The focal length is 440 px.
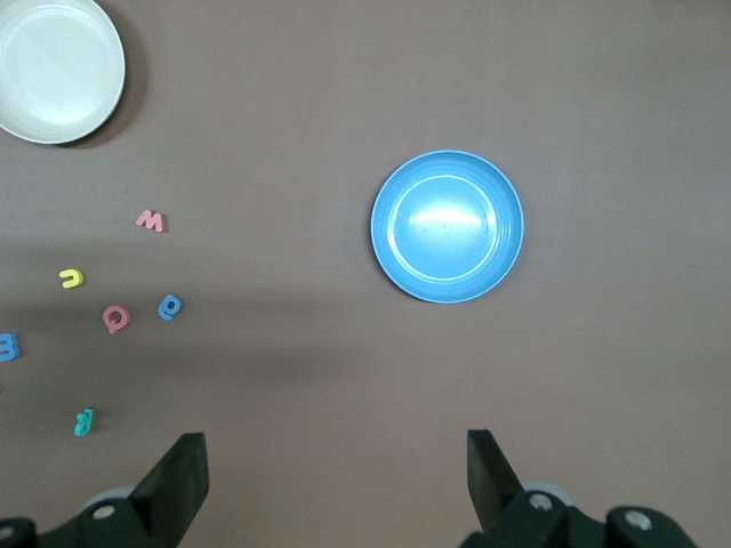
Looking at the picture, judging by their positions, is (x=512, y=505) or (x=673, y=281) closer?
(x=512, y=505)

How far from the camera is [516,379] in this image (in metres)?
0.605

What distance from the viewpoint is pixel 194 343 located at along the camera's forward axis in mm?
602

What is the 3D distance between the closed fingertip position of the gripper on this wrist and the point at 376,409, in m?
0.462

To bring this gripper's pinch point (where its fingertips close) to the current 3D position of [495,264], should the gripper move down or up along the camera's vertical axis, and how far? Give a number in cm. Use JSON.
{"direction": "up", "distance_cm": 7.5}

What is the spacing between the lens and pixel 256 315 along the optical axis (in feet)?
1.966

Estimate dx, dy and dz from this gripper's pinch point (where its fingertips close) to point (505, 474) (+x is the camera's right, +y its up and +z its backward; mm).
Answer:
(48, 6, 46)

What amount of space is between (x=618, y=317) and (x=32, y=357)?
806 mm

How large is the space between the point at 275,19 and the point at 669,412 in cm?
75.4

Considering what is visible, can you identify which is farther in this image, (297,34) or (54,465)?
(54,465)

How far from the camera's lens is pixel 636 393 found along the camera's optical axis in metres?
0.607

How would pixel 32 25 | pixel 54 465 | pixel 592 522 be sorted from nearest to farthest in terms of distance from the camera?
pixel 592 522, pixel 32 25, pixel 54 465

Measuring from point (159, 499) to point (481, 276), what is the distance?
0.514 m

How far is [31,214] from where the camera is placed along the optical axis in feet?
1.932

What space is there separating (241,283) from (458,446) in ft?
1.226

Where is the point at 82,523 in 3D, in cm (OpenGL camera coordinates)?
(-6.5, -5.6, -9.9)

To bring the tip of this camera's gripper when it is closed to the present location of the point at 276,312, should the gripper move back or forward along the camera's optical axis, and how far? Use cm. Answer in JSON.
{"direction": "forward", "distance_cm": 43.5}

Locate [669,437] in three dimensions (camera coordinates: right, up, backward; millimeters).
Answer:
(422, -227, -612)

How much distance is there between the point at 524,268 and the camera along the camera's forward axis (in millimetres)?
595

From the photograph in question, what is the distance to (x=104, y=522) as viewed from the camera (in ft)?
0.326

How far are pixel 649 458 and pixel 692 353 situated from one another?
0.159m

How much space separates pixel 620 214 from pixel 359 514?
1.798ft

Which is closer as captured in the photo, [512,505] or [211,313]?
[512,505]

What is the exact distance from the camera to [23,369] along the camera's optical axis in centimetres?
60.3

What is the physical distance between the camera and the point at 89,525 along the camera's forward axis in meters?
0.098

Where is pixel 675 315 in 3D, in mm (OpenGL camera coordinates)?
(421, -55, -600)

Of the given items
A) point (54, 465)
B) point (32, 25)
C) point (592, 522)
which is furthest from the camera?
point (54, 465)
